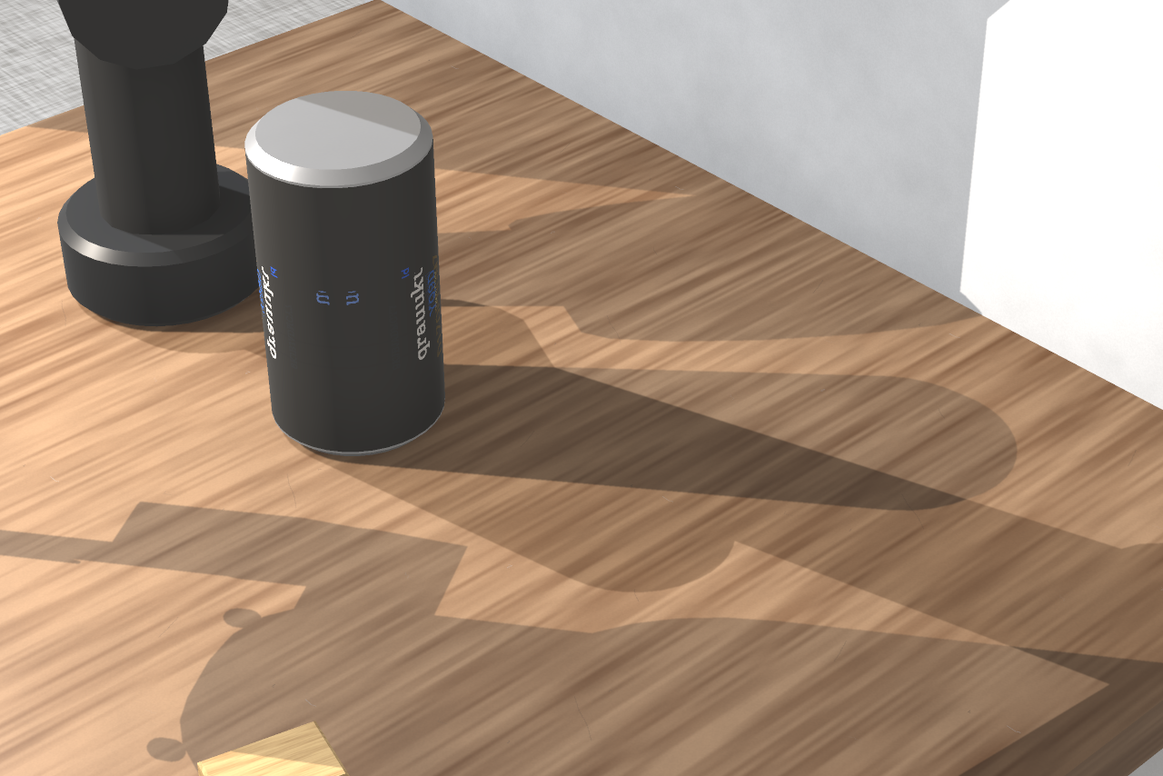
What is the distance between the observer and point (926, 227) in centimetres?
89.6

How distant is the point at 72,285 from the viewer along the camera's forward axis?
0.892m

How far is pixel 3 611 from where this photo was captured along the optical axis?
29.21 inches

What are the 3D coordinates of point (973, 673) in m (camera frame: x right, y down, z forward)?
(0.129, 0.094, 0.716)

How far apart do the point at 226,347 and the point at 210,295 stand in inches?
0.93

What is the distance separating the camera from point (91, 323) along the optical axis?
0.888 metres

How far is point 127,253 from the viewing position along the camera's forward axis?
0.866 m

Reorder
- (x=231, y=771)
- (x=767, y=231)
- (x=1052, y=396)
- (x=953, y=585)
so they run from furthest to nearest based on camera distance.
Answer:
(x=767, y=231)
(x=1052, y=396)
(x=953, y=585)
(x=231, y=771)

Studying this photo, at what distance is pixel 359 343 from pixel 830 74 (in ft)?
0.812

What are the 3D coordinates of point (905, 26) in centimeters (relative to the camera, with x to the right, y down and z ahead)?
(12.8, -14.2, 86.0)

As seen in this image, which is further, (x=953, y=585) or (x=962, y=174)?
(x=962, y=174)

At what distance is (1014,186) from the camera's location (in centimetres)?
85.0

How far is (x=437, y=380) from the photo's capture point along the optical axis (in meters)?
0.816

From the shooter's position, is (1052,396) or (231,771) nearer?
(231,771)

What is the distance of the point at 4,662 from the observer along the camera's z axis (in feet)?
2.366

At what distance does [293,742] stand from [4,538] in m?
0.183

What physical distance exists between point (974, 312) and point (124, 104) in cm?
35.0
